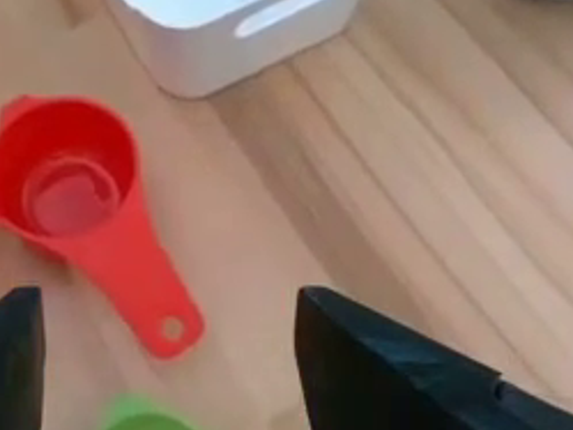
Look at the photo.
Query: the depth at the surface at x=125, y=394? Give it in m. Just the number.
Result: 0.347
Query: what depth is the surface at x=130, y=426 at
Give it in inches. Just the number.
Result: 12.4
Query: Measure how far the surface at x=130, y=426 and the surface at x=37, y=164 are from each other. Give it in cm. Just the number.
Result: 14.4
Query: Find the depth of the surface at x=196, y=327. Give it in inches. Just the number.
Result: 13.0
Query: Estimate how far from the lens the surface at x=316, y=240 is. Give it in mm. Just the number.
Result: 387
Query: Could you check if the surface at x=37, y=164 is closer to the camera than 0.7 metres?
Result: yep
